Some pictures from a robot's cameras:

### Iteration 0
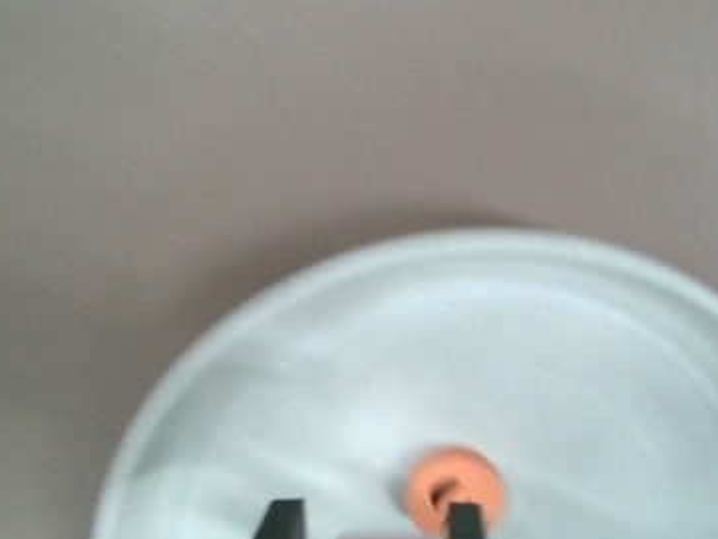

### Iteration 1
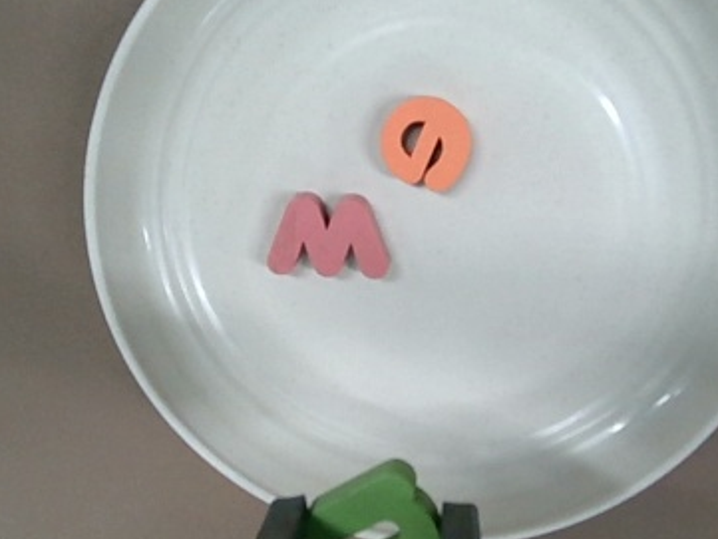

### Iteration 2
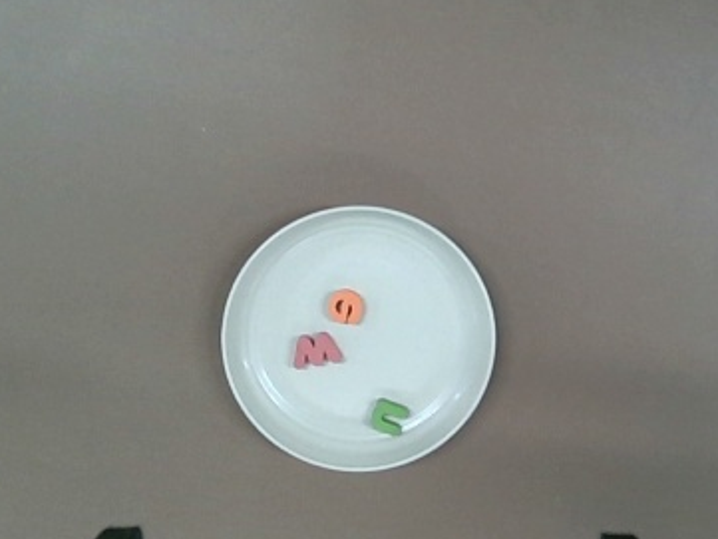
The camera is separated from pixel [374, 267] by 57 cm.
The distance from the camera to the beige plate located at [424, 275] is 57 cm.
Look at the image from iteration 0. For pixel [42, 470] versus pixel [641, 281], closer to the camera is pixel [641, 281].
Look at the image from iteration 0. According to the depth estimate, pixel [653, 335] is 19 cm from the camera.
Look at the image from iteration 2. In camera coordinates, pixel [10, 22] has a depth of 57 cm.
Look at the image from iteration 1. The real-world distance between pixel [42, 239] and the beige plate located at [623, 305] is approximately 18 cm.
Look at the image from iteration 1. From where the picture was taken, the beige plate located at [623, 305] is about 23 cm away.
